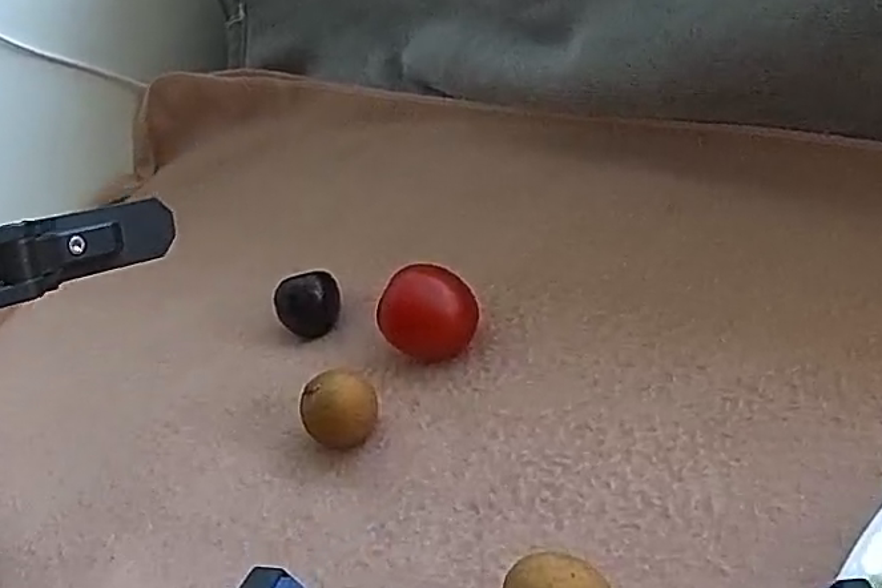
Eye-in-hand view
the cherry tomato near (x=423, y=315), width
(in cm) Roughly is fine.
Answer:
roughly 3 cm
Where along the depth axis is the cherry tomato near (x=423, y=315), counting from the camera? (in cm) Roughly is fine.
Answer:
roughly 27 cm
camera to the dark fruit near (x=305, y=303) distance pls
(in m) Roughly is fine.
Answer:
roughly 0.29 m
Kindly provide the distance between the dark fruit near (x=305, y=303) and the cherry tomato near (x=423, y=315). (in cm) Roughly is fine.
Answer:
roughly 6 cm
